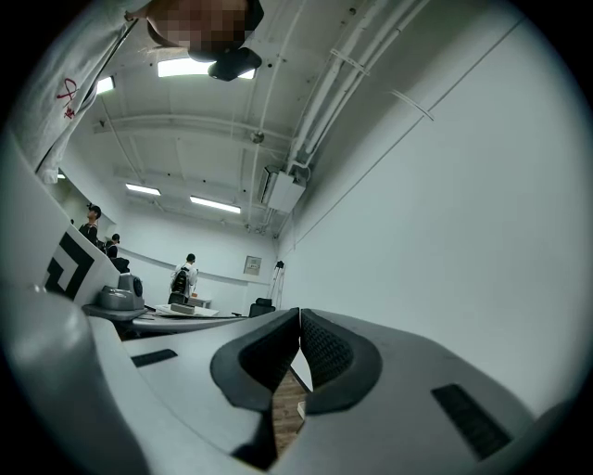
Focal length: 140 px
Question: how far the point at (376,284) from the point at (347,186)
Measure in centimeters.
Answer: 103.6 cm

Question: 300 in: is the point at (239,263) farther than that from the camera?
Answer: No

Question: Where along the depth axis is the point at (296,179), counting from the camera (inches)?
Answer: 89.8 in

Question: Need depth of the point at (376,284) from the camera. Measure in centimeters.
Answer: 85.2 cm

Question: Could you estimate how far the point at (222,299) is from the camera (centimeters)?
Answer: 365.8 cm

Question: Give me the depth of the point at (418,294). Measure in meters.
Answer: 0.565 m

